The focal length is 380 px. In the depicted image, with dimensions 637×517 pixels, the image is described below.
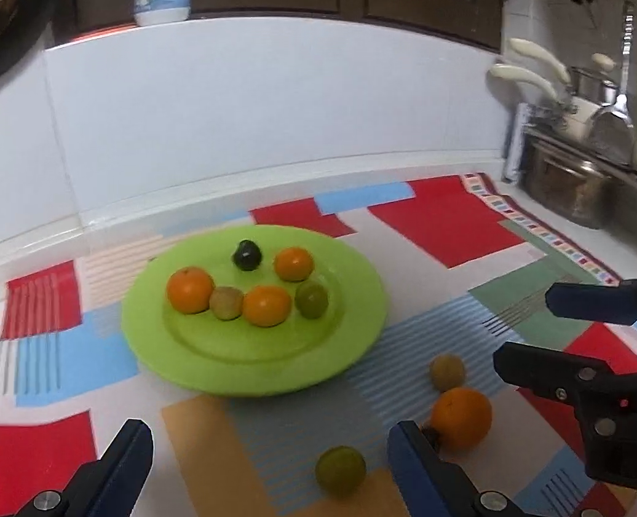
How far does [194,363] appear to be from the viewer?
0.240 meters

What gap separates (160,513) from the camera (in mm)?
158

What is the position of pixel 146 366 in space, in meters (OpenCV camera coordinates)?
(-0.127, 0.078, 0.250)

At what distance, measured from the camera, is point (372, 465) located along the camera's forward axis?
0.648ft

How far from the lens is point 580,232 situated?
531 millimetres

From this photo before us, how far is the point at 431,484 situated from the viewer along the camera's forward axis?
75mm

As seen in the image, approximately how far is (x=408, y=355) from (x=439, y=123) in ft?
1.371

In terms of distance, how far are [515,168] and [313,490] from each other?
0.683 metres

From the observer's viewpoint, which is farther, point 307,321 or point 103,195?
point 103,195

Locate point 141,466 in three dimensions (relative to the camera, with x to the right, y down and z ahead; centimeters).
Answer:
(-5.0, 5.8, 8.6)

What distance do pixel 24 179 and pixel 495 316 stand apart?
0.481 meters

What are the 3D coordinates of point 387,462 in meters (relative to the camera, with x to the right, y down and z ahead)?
(0.044, 0.119, 0.199)

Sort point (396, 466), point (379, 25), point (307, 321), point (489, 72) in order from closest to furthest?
point (396, 466) → point (307, 321) → point (379, 25) → point (489, 72)

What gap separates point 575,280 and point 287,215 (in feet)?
1.212

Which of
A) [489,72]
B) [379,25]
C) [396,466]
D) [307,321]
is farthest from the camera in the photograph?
[489,72]

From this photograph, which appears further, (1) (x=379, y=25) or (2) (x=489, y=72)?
(2) (x=489, y=72)

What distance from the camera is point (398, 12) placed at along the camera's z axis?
0.492 m

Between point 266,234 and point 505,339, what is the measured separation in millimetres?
252

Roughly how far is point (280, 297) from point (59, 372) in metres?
0.188

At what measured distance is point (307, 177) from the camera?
1.533 ft

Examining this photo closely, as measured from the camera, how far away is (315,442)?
0.686ft

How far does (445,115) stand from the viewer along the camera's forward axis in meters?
0.552

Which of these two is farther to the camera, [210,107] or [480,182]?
[480,182]
